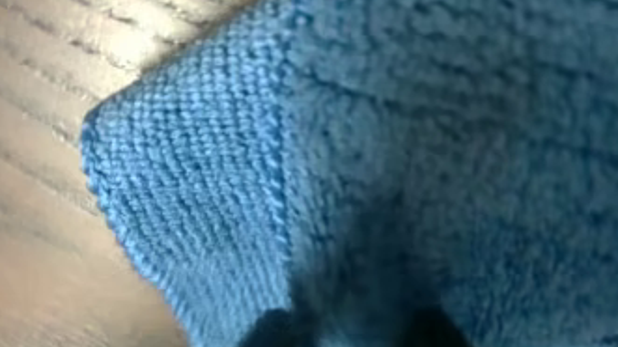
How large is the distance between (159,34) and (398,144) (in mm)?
40

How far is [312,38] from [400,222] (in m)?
0.029

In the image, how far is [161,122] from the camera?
0.090 metres

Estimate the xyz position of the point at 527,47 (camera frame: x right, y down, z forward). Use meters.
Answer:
(0.028, -0.016, 0.076)

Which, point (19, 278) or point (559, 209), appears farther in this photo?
point (19, 278)

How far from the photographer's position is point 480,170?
83 mm

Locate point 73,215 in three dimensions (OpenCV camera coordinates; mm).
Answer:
(-42, 7, 111)

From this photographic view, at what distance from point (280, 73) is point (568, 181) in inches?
1.66

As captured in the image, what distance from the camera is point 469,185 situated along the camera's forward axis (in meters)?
0.083

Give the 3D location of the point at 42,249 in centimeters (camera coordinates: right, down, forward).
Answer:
(-4.9, 1.4, 11.6)

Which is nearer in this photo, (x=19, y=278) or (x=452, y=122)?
(x=452, y=122)

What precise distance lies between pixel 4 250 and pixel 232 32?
0.220 ft

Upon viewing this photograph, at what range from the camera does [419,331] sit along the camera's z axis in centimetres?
8.7

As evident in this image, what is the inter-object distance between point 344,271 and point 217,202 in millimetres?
22

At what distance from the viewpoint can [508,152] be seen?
8.1cm

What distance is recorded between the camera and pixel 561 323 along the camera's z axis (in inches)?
3.61

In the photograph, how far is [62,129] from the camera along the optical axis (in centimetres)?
10.3

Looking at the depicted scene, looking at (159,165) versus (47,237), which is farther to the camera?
(47,237)

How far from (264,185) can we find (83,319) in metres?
0.057

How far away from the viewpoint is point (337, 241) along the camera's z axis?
90 millimetres

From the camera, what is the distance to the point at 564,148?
3.16 inches
